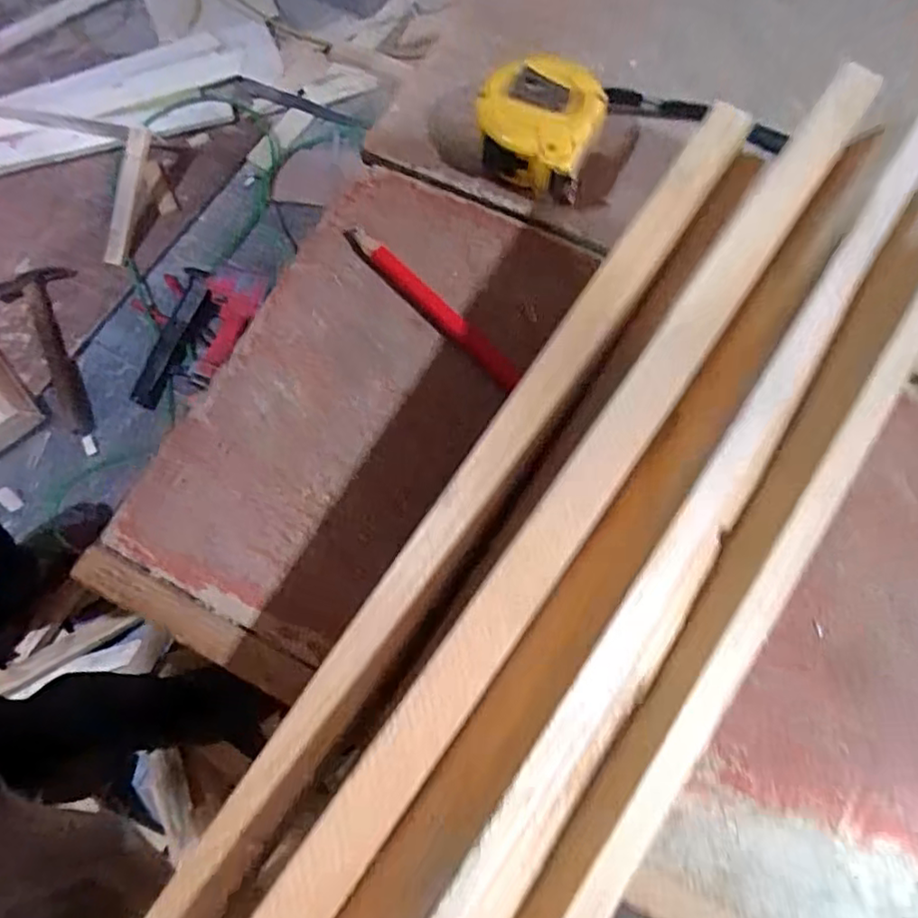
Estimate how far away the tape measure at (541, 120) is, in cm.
33.0
